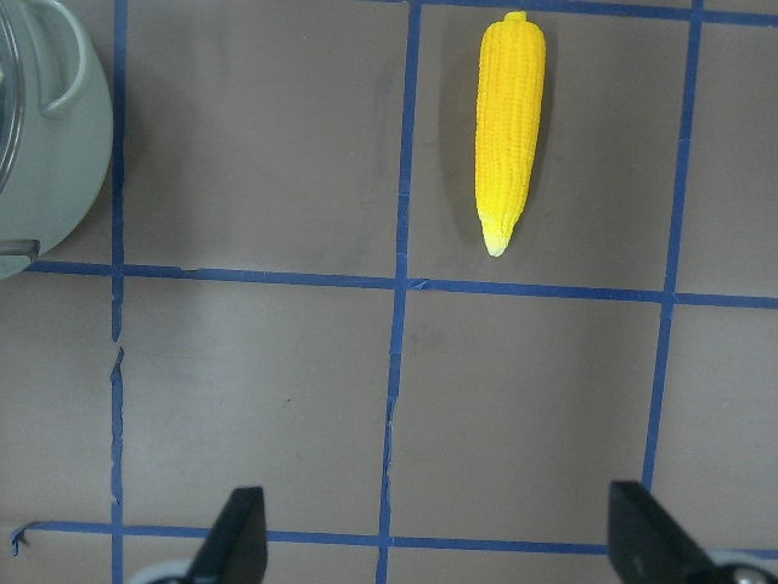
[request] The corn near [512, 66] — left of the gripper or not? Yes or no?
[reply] No.
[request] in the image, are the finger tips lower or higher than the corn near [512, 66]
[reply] Lower.
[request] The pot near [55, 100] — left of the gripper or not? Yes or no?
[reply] Yes.
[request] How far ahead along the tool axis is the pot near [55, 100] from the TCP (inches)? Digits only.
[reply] 8.0
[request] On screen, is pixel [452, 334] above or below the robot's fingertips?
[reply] Above.
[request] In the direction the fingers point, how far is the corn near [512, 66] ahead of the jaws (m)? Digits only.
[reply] 0.292
